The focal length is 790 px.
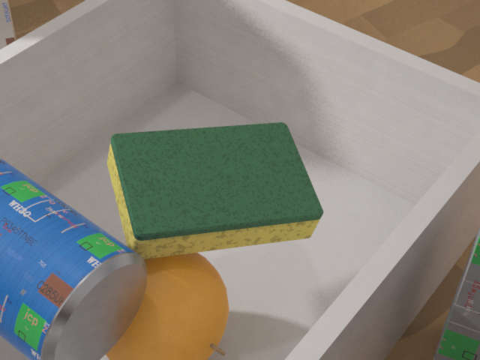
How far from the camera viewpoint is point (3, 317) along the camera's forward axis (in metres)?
0.380

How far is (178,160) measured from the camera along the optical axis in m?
0.463

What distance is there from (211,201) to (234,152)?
0.042 metres

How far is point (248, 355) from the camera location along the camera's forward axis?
19.66 inches

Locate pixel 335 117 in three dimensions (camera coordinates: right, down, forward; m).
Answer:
(0.073, -0.048, 0.598)

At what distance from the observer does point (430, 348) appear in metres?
0.511

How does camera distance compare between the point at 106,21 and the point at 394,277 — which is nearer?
the point at 394,277

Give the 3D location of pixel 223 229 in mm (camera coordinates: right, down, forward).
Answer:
(-9, 28, 443)

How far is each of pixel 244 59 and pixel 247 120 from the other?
0.059m

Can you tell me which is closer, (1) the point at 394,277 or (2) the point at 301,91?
(1) the point at 394,277

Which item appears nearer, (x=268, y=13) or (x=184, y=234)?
(x=184, y=234)

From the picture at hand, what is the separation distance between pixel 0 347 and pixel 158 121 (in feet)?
0.779

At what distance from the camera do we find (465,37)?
764 mm

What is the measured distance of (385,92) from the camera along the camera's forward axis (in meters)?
0.554

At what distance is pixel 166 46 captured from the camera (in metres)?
0.660

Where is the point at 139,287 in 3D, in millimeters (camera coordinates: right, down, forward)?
(-53, 57, 414)

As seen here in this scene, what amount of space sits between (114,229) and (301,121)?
0.560 ft

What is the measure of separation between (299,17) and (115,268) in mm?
264

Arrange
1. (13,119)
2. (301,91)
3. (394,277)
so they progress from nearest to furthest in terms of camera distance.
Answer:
(394,277) → (13,119) → (301,91)

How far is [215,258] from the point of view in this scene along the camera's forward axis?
1.821 feet

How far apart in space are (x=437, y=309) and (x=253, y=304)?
0.410ft

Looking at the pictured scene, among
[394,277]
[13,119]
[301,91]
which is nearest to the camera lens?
[394,277]

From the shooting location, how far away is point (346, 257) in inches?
22.00
